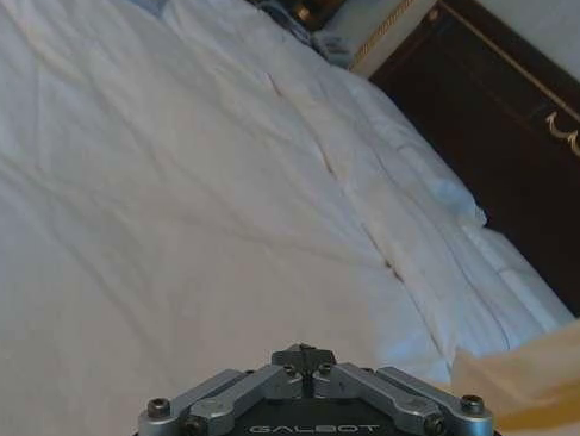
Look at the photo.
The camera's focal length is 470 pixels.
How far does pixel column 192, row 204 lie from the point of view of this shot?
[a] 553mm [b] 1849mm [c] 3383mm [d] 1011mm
a
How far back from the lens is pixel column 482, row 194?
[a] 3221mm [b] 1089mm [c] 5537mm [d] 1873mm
d
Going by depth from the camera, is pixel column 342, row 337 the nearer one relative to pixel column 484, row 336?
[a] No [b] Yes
b
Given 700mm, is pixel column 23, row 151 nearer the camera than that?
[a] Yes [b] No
a
